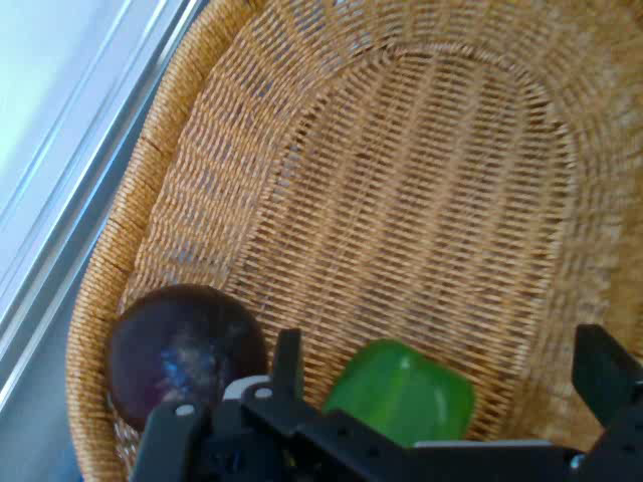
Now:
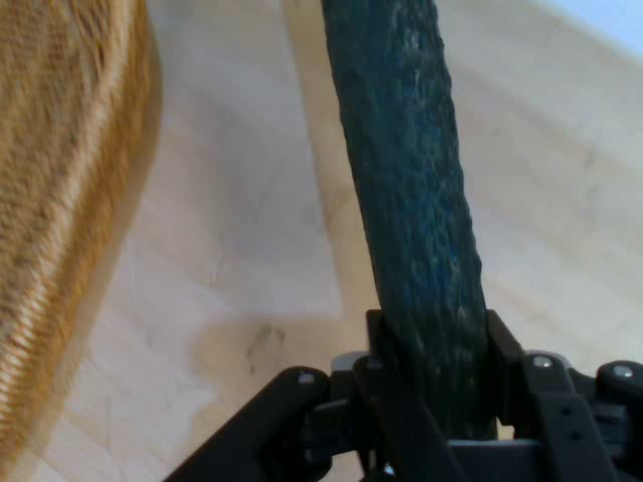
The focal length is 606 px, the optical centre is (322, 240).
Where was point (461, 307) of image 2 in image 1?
out of view
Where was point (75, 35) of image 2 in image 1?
[560, 104]
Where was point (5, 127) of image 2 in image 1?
[502, 183]
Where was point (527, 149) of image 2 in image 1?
out of view
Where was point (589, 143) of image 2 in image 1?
out of view
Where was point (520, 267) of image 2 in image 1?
out of view
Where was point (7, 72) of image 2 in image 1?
[498, 138]
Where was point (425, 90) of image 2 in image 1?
out of view
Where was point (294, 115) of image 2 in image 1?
out of view
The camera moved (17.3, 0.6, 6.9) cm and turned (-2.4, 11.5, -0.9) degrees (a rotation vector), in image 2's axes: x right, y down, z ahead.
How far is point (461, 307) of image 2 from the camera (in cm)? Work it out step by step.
In image 1: out of view, so can't triangulate
Depth ~ 15.6 cm
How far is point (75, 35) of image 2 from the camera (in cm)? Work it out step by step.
In image 1: (560, 104)
Lens distortion: small
Corrected for the turn = (560, 104) rotated by (2.4, -11.5, 0.9) degrees = (432, 88)
Disparity in x = 432 - 75 = 357 px
Pixels from centre = 432 - 322 = 110 px
Depth = (focal length * move right - pixels from centre * move ahead) / disparity = (606 * 17.3 - 110 * 6.9) / 357 = (10483.8 - 759) / 357 = 9724.8 / 357 = 27.2 cm
